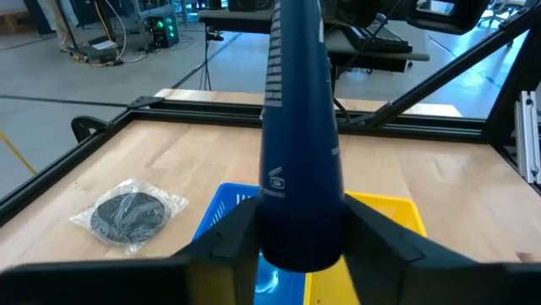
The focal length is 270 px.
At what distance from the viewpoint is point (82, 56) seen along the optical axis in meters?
3.738

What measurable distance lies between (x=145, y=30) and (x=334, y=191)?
4.953m

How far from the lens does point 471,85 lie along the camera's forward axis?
2.739m

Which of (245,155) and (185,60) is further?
(185,60)

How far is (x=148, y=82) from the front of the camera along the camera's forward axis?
10.059 feet

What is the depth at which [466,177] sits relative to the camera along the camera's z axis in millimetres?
425

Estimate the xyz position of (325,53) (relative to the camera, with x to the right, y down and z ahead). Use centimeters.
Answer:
(1.7, -3.3, 9.0)

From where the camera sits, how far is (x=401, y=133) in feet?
1.691

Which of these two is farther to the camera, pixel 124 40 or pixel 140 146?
pixel 124 40

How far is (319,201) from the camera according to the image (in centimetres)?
8.6

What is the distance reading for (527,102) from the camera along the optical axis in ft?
1.431

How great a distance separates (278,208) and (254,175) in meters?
0.347

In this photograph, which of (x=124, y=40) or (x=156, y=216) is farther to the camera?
(x=124, y=40)

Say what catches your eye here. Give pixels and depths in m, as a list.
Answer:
- dark blue tube [301,127]: 0.085 m

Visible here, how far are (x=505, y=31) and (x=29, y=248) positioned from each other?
2.301 feet

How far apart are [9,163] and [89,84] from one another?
4.961ft

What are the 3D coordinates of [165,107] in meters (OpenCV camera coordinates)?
(-0.242, -0.108, 0.615)

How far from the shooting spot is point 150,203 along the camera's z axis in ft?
1.192
